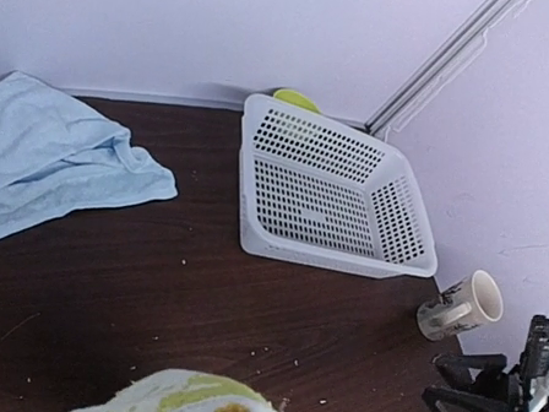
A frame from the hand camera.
Estimate the camera's range to the spot at pixel (408, 277).
a: 74.9 cm b: 34.3 cm c: 163.7 cm d: 15.7 cm
a: 74.9 cm

How much distance lies between the spot at pixel (106, 104) and the spot at pixel (243, 195), point to point?
a: 28.5 cm b: 91.2 cm c: 51.0 cm
a: 28.5 cm

Which one is closer up, the spot at pixel (94, 47) or the spot at pixel (284, 136)?
a: the spot at pixel (284, 136) b: the spot at pixel (94, 47)
b: the spot at pixel (94, 47)

Determine whether the spot at pixel (243, 195) is located at a distance greater than 30 cm from the camera.
a: No b: Yes
b: Yes

Measure the spot at pixel (408, 277) to the spot at pixel (94, 47), straight line.
a: 27.9 cm b: 67.6 cm c: 43.5 cm d: 105.2 cm
b: 67.6 cm

what is distance of the spot at pixel (106, 104) to the camera
a: 61.0 cm b: 130.7 cm
a: 61.0 cm

